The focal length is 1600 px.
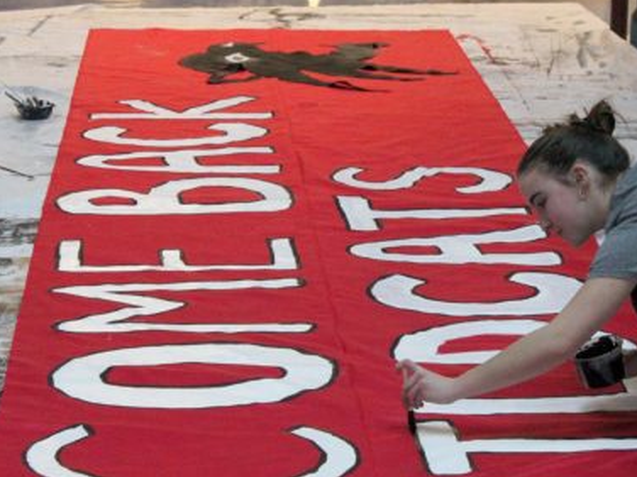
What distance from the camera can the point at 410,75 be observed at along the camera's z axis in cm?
613

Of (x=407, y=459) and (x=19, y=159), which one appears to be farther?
(x=19, y=159)

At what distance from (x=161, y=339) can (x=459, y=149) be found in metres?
1.83

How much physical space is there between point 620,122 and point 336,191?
1.37 meters

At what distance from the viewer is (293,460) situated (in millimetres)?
2911

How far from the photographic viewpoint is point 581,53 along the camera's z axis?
667 centimetres

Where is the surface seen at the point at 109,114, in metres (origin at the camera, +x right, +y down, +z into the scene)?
(-0.73, -0.43, 5.62)

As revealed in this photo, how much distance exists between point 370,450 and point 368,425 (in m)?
0.12

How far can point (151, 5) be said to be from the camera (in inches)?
317

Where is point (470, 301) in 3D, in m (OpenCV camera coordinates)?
(0.35, 0.15, 3.73)

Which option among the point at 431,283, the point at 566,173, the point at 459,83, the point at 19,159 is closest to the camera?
the point at 566,173

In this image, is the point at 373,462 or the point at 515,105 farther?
the point at 515,105

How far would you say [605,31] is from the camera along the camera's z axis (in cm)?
707

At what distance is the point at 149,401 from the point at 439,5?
15.9ft

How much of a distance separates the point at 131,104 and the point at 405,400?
3104 mm

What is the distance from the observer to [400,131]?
531 cm

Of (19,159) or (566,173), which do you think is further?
(19,159)

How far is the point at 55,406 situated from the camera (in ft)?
10.4

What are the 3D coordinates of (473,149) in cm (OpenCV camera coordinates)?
(49, -28, 509)

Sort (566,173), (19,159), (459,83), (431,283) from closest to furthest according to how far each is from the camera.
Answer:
(566,173), (431,283), (19,159), (459,83)

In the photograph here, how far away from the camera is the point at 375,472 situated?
9.31 ft

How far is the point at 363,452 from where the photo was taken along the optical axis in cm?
292

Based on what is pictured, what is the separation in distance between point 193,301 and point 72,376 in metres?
0.49
